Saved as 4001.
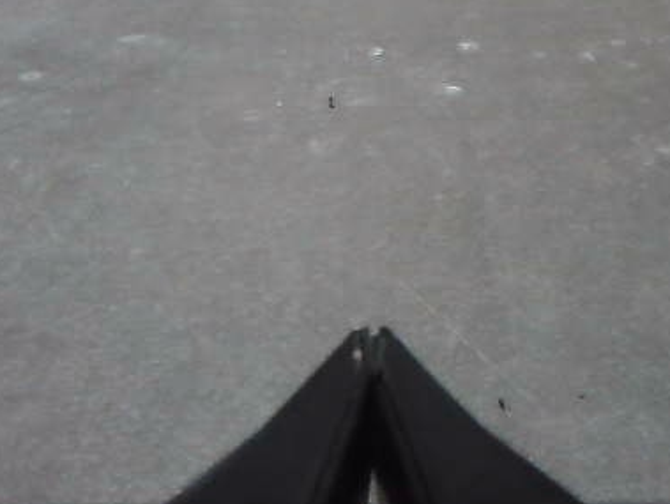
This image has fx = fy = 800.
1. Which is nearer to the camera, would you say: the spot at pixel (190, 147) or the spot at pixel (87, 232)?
The spot at pixel (87, 232)
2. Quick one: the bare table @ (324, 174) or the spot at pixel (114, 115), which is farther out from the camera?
The spot at pixel (114, 115)
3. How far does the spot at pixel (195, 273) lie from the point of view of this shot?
354 millimetres
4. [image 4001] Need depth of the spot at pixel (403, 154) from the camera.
427 millimetres
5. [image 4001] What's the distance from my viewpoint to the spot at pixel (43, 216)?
402 millimetres
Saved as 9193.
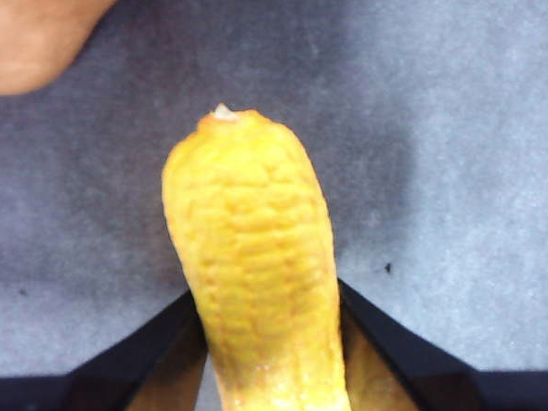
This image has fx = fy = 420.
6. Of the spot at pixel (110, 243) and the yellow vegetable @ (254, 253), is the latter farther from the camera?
No
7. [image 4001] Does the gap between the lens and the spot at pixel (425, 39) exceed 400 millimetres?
Yes
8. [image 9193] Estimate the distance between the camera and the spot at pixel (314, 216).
104 millimetres
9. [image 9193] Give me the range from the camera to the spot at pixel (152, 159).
129 millimetres
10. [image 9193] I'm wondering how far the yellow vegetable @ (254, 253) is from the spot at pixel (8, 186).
77 millimetres
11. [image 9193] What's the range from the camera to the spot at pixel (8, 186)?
122 millimetres
